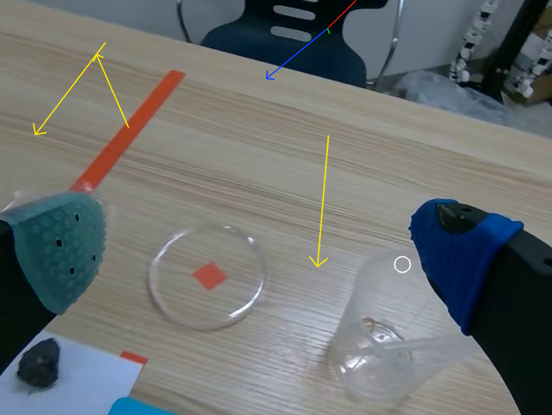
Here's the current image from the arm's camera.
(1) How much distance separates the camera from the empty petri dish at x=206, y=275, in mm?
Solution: 344
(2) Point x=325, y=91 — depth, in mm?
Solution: 512
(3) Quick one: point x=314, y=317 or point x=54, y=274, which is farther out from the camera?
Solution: point x=314, y=317
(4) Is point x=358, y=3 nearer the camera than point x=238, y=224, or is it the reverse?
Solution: point x=238, y=224
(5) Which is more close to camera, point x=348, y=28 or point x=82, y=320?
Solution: point x=82, y=320
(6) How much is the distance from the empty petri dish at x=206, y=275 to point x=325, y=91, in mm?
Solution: 284
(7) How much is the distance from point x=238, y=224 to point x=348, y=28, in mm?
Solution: 1323
